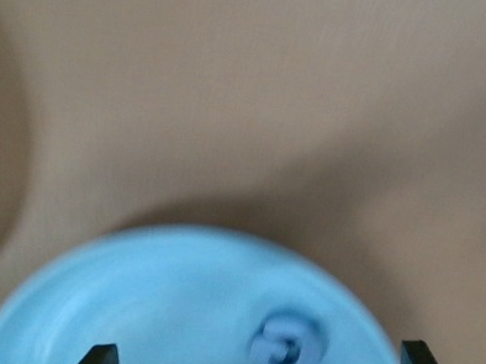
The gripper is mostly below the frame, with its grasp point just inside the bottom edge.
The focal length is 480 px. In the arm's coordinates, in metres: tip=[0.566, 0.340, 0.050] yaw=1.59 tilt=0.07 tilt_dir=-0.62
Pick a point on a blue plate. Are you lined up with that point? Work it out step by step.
Blue plate: at (183, 296)
Spot straight below the gripper: (272, 292)
Offset right in the image ~ -0.040 m
Offset up in the image ~ -0.003 m
Image right, in the arm's axes = (cos(yaw), sin(yaw)) = (cos(1.59), sin(1.59)) = (-0.019, 1.000)
Image up, in the arm's axes = (-sin(yaw), cos(yaw)) = (-1.000, -0.019)
Move = offset right * image right + offset up * image up = -0.040 * (-0.019, 1.000) + (-0.003) * (-1.000, -0.019) = (0.004, -0.040) m
New position = tip + move = (0.566, 0.340) + (0.004, -0.040) = (0.570, 0.300) m
Length of the move = sqrt(0.004**2 + (-0.040)**2) = 0.040 m
Lined up (within 0.02 m)? 0.040 >= 0.02, so no
